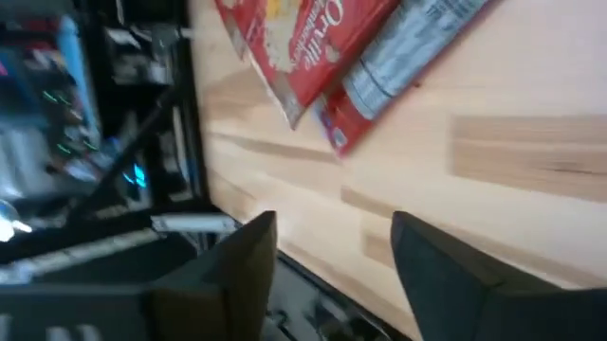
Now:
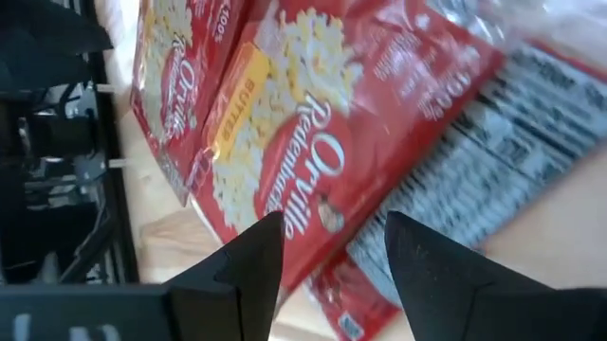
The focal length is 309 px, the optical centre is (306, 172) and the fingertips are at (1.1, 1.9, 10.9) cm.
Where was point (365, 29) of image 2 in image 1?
out of view
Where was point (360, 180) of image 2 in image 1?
[352, 26]
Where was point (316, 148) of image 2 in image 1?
[328, 6]
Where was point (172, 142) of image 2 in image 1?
[236, 6]
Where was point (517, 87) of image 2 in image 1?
out of view
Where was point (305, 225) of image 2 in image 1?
[317, 60]
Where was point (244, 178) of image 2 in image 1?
[284, 30]
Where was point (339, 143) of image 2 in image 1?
[340, 2]
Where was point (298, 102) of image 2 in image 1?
out of view
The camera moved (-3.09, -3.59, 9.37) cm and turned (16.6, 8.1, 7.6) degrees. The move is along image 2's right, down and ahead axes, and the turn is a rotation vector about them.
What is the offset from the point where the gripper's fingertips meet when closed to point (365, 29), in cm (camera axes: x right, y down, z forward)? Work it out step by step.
Same point in image 1: out of view, so can't triangulate
Estimated depth ≈ 10.3 cm
Right of the camera = (x - centre x) · depth / focal length = (365 - 306) · 10.3 / 309 = 2.0 cm
Down from the camera = (y - centre y) · depth / focal length = (29 - 172) · 10.3 / 309 = -4.8 cm
From the fingertips = (right, down, depth) - fingertips = (2.0, -4.8, 10.3) - (1.1, 1.9, 10.9) = (0.9, -6.7, -0.6) cm
Would the fingertips close on that exact spot? no
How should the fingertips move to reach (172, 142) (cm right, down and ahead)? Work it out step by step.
Same point in image 1: (236, 6)
Lens distortion: small, but there's too little parallax to triangulate reliably
Estimated depth ≈ 20.4 cm
Right of the camera = (x - centre x) · depth / focal length = (172 - 306) · 20.4 / 309 = -8.8 cm
Down from the camera = (y - centre y) · depth / focal length = (142 - 172) · 20.4 / 309 = -2.0 cm
From the fingertips = (right, down, depth) - fingertips = (-8.8, -2.0, 20.4) - (1.1, 1.9, 10.9) = (-9.9, -3.9, 9.5) cm
Would the fingertips close on that exact spot? no
